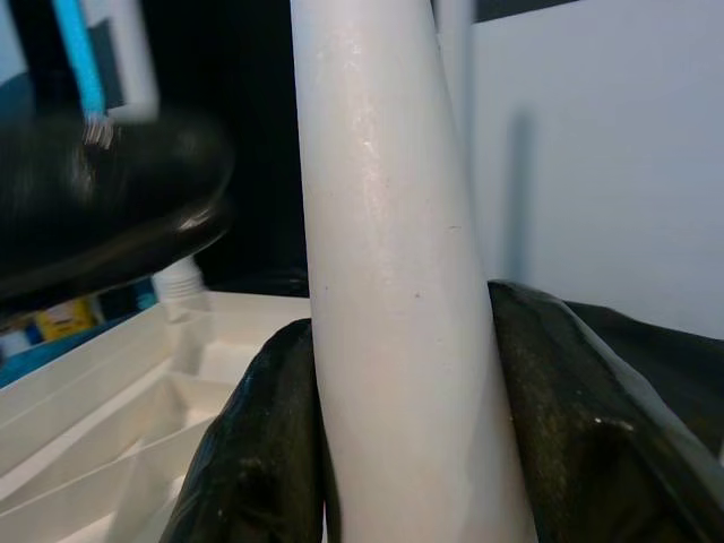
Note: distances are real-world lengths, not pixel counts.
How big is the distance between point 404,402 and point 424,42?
0.06 m

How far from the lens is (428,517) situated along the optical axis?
6.4 cm

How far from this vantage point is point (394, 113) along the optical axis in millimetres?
77

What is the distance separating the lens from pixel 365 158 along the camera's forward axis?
7.5 centimetres

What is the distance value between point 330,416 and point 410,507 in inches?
0.68

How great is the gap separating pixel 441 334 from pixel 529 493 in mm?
26

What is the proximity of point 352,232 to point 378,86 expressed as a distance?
0.03 meters

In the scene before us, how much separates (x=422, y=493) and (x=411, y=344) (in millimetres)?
21

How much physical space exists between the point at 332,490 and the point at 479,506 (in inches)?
0.87

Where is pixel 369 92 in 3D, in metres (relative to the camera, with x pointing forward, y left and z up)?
(0.077, -0.001, 0.029)

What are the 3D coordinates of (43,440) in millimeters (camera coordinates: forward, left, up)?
(320, 225, -123)

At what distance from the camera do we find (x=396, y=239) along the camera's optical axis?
0.07m

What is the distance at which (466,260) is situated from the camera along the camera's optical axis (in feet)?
0.25

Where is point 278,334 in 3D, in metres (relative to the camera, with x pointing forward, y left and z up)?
(0.083, 0.015, -0.012)

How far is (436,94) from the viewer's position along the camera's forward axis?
8.1cm

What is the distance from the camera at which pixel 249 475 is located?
2.24 inches

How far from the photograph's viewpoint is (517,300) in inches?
3.05

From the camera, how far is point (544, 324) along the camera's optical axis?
0.07 metres
